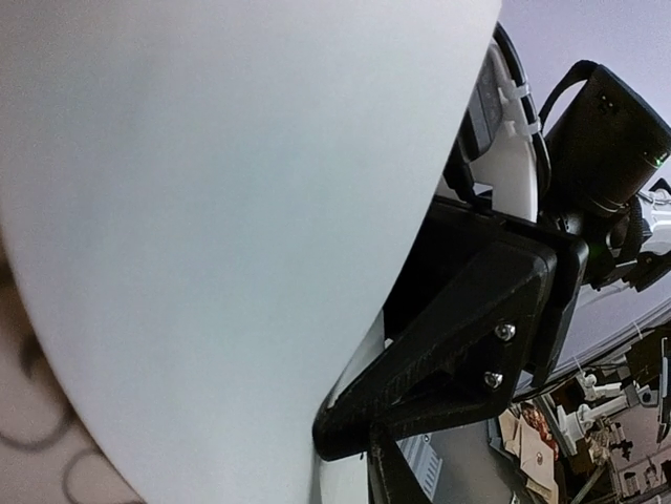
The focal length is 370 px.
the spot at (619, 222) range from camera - 182 mm
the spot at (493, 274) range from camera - 99 mm
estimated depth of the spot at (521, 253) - 100 mm
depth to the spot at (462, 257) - 117 mm
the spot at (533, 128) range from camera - 110 mm
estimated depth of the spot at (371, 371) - 91 mm
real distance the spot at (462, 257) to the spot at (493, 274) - 19 mm
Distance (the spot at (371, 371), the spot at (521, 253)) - 55 mm
